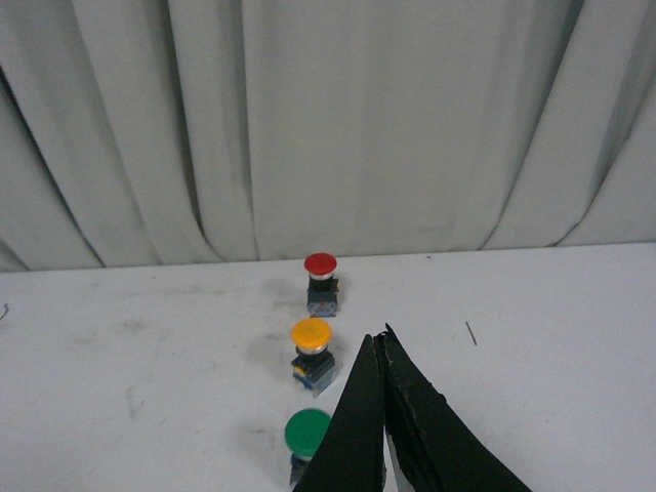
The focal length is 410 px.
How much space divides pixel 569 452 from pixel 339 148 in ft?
1.247

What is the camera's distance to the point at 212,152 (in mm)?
474

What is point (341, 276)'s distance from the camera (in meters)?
0.572

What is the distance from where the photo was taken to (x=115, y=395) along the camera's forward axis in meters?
0.419

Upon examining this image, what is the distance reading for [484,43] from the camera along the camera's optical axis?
41.2cm

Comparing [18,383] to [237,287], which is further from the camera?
[237,287]

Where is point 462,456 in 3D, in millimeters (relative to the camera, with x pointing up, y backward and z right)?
(-31, -61, 20)

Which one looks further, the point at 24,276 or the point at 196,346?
the point at 24,276

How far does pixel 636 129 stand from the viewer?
0.480m

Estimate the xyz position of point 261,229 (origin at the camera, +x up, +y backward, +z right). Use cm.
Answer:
(3.0, -55.5, -9.1)

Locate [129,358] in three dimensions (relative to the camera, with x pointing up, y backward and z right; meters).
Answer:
(-0.121, -0.459, -0.225)

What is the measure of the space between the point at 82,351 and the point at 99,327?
0.037 meters

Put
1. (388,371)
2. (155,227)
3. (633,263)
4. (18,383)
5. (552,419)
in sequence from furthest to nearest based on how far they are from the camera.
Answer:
(633,263) → (155,227) → (18,383) → (552,419) → (388,371)

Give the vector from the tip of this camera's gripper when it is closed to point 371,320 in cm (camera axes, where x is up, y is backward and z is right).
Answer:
(-6.2, -40.0, 4.4)

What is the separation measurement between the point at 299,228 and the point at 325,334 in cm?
21.3

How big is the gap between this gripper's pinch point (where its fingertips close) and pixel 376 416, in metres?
0.031

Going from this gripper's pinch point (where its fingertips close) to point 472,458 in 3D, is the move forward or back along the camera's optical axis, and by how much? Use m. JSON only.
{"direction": "back", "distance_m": 0.040}

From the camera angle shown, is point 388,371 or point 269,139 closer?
point 388,371

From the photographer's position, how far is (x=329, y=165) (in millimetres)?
492

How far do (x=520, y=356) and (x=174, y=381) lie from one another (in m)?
0.377

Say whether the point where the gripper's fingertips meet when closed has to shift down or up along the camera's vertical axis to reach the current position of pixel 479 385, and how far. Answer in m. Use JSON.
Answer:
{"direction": "down", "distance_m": 0.117}

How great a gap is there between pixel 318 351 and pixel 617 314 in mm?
388

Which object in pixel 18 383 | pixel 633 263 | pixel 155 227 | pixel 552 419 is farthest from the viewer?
pixel 633 263

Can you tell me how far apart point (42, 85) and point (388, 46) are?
0.362 m

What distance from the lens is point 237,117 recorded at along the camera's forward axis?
0.454 meters

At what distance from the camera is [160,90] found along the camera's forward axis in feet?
1.401

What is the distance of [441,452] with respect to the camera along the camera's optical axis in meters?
0.063
